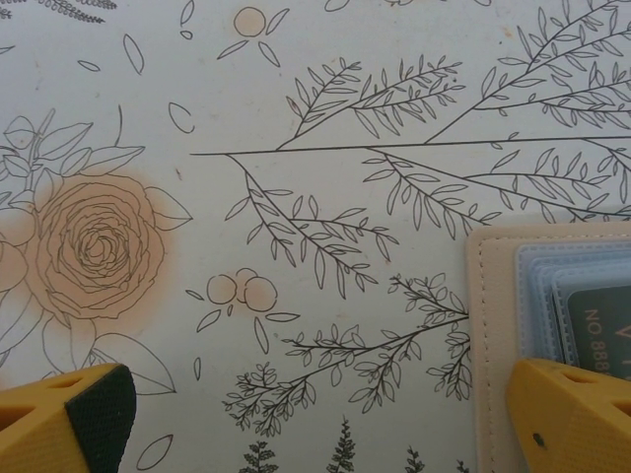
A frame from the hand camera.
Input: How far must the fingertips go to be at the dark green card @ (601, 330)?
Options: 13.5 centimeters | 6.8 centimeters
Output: 6.8 centimeters
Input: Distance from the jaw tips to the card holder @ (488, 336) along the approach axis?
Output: 1.0 centimeters
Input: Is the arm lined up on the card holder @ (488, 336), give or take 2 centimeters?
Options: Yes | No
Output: No
